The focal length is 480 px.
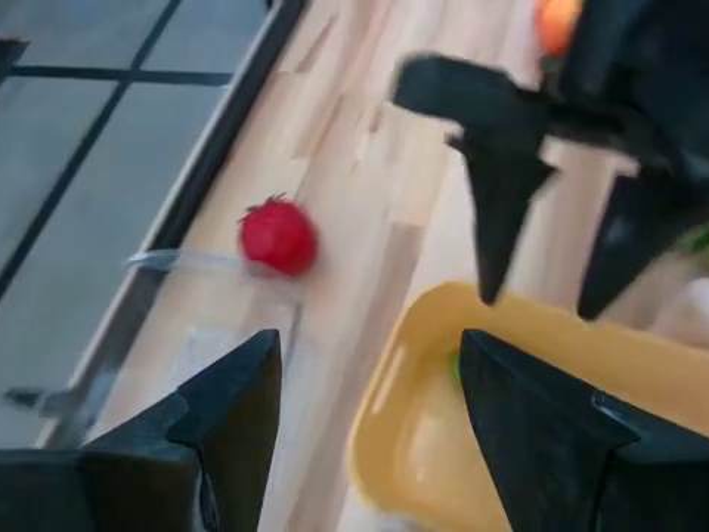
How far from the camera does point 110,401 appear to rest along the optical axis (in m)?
0.398

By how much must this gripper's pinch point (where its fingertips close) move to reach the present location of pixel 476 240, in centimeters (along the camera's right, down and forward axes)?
(5.5, -3.3, 12.4)

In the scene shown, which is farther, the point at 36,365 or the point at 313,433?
the point at 36,365

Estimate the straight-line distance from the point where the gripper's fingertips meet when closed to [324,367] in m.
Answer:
0.278

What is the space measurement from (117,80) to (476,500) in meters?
2.322

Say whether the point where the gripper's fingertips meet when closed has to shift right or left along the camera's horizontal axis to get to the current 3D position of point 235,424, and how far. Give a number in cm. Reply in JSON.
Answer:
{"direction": "left", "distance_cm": 2.1}

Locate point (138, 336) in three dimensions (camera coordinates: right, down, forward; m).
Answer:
(-0.197, 0.064, 0.423)

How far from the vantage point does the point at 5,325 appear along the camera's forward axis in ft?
5.134

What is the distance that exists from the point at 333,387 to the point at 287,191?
7.90 inches

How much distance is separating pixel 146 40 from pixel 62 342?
1479 millimetres

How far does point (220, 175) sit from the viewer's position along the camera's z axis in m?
0.495

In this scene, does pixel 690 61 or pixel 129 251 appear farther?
pixel 129 251

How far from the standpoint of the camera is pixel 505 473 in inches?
3.40

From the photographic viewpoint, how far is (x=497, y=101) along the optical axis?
17.7cm

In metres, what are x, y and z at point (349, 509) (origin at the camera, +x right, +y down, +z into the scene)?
(-0.004, 0.168, 0.329)

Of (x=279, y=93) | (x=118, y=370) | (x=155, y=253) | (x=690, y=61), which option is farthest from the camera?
(x=279, y=93)

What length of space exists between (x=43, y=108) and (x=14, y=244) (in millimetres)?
749

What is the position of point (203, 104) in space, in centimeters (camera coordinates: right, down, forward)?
(-60.5, -64.5, 187.6)

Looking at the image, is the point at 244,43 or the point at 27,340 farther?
the point at 244,43

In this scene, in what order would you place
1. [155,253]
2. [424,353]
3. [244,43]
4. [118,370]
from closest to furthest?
[424,353], [118,370], [155,253], [244,43]

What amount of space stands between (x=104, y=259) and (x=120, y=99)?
2.679 ft

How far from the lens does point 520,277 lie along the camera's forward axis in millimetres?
384

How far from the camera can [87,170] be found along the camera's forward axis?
6.031ft

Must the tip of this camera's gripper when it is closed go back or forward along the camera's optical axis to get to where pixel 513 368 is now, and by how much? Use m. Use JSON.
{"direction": "back", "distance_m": 0.025}

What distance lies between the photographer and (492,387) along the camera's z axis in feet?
0.296

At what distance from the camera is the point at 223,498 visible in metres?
0.066

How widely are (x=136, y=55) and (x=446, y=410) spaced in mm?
2352
